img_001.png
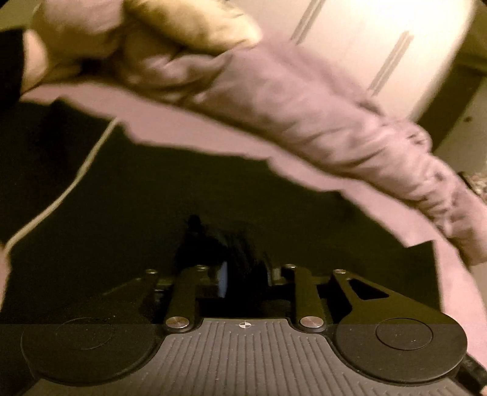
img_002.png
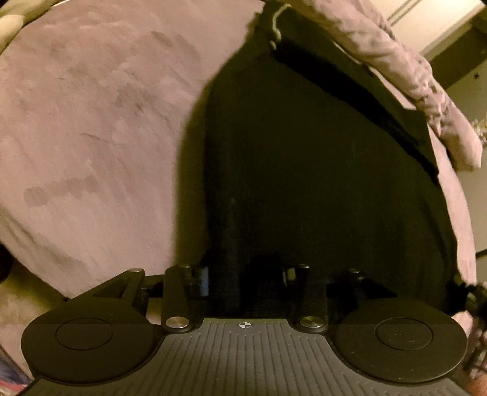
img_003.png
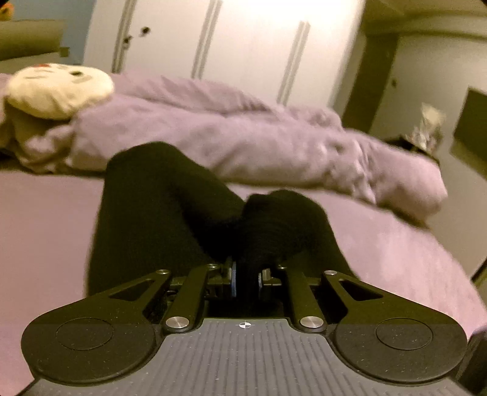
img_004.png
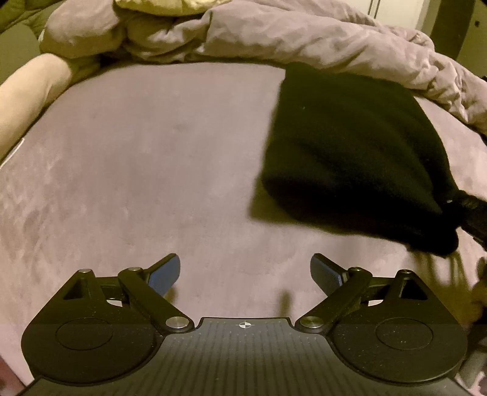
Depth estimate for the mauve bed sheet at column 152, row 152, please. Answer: 11.0 inches
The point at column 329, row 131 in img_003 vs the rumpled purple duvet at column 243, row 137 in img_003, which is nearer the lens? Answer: The rumpled purple duvet at column 243, row 137 in img_003
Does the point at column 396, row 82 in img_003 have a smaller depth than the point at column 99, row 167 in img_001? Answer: No
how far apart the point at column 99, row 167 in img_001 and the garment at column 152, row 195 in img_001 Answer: 2.5 inches
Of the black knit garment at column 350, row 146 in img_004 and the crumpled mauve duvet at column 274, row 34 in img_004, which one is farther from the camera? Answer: The crumpled mauve duvet
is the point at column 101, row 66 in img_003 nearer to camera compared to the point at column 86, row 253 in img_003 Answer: No
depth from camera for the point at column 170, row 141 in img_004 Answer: 11.5 inches
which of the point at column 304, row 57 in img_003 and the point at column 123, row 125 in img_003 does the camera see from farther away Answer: The point at column 304, row 57 in img_003
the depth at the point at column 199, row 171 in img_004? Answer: 10.4 inches
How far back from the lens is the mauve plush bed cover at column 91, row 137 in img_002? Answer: 6.0 inches
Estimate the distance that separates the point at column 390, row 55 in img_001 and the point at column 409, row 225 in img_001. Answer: 71.7 inches
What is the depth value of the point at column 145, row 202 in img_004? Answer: 9.3 inches
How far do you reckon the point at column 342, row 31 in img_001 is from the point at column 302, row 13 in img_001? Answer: 14.2 inches
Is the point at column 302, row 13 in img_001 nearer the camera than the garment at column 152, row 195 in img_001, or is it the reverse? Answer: The garment at column 152, row 195 in img_001
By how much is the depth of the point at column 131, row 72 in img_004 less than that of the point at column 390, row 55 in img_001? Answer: 36.4 inches
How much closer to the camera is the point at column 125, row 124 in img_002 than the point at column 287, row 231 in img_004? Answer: 2.4 inches
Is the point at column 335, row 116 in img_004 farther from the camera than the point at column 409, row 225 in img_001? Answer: No
